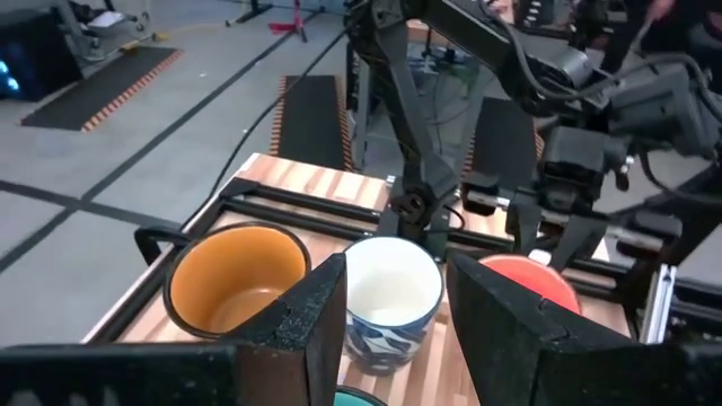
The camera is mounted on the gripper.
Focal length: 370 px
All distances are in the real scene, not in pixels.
Tell me how far it is between point (475, 186) and point (529, 123).

approx 8.5 ft

Tell me how far it is between point (289, 144) and point (295, 50).

approx 6.1 ft

Tell me how far it is between point (659, 288) and point (45, 58).

approx 13.0 ft

